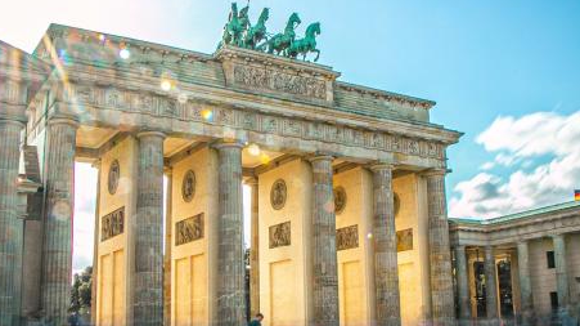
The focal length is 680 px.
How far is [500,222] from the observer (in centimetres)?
5104

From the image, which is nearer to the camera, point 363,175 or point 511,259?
point 363,175

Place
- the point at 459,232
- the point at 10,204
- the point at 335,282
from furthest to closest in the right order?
the point at 459,232, the point at 335,282, the point at 10,204

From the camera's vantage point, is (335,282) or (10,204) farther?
(335,282)

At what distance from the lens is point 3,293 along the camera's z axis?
77.0 ft

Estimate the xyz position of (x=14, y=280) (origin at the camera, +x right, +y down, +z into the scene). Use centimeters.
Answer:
(-1013, 431, 2513)

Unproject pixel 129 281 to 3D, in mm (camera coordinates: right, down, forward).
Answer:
(-8074, 5942, 34326)

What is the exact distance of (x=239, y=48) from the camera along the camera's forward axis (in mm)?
38749

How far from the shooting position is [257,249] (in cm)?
4545

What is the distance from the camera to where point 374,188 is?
4337 centimetres

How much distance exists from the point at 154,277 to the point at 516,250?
105 feet

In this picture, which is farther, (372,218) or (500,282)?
(500,282)

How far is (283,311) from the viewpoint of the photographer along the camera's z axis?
138 ft

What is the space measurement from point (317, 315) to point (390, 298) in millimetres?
5027

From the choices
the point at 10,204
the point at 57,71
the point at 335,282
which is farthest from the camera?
the point at 335,282

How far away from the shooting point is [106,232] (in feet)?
126

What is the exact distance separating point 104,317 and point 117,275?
2.64 meters

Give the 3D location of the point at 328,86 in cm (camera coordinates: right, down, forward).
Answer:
(237, -466, 4208)

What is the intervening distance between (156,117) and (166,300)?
40.3ft

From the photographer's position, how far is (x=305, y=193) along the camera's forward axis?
4135 cm

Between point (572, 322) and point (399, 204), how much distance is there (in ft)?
93.6

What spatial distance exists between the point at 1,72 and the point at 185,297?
18.9 metres

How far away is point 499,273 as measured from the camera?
75.8m
